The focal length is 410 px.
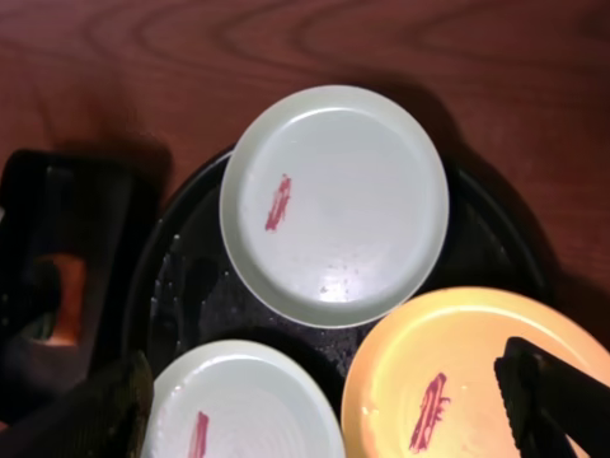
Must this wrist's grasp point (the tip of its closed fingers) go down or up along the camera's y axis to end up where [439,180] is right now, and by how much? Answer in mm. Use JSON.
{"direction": "up", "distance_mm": 69}

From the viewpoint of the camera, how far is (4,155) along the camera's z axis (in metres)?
0.520

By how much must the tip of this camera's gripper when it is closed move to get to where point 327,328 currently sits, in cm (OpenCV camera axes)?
(1.6, 4.6, 24.0)

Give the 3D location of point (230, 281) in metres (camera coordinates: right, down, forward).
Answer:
(-0.067, 0.047, 0.373)

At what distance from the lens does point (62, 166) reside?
0.468m

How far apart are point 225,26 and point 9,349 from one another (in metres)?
0.428

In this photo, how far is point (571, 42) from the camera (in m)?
0.298

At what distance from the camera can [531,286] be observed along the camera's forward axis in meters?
0.274

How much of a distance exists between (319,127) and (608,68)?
0.696ft

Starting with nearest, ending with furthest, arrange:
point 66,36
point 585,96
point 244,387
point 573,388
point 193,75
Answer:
point 573,388, point 585,96, point 244,387, point 193,75, point 66,36

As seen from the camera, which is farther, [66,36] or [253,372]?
[66,36]

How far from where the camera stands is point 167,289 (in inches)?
15.60

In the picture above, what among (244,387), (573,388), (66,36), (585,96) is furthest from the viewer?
(66,36)

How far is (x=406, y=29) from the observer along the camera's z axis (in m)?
0.347

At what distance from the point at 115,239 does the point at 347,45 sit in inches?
10.80

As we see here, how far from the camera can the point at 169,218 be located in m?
0.387

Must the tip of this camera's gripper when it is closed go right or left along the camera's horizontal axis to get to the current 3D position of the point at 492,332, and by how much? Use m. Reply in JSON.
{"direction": "right", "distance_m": 0.123}

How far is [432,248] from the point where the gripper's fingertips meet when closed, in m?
0.213

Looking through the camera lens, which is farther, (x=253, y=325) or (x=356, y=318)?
(x=253, y=325)

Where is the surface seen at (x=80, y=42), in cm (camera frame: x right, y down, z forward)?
(-27.0, -22.4, 49.7)

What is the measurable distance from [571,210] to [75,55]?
547 mm

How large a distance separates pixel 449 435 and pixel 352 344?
0.092 metres

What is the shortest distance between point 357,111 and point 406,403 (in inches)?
8.59

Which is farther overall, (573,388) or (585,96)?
(585,96)

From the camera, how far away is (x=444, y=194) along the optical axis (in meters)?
0.282

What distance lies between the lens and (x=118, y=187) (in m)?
0.438

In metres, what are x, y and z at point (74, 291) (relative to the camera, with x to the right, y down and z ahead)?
(-0.237, 0.065, 0.428)
